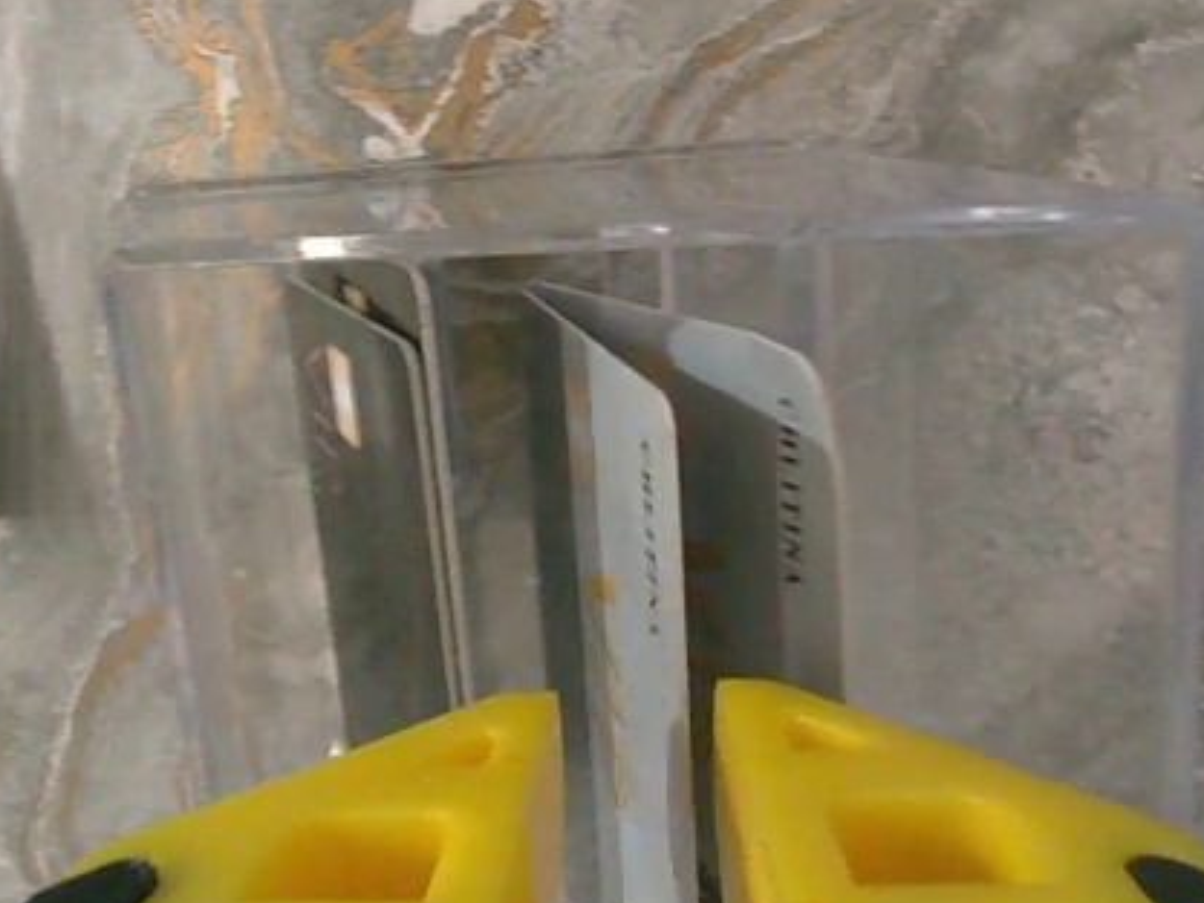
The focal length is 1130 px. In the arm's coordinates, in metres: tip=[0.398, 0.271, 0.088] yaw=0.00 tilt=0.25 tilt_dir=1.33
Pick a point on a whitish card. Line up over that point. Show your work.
Whitish card: at (627, 526)
Where the gripper would land: (630, 714)
Error right in the picture: about 0.000 m
Error up in the picture: about 0.017 m
Picture right, in the arm's axes = (cos(yaw), sin(yaw)) = (cos(0.00), sin(0.00)) = (1.000, 0.000)
Picture up, in the arm's axes = (-sin(yaw), cos(yaw)) = (0.000, 1.000)
Move = error right * picture right + error up * picture up = 0.000 * (1.000, 0.000) + 0.017 * (0.000, 1.000) = (0.000, 0.017) m
New position = tip + move = (0.398, 0.271) + (0.000, 0.017) = (0.398, 0.288) m
Distance to move = sqrt(0.000^2 + 0.017^2) = 0.017 m
Lined up before the move (within 0.02 m)? 0.017 < 0.02, so yes
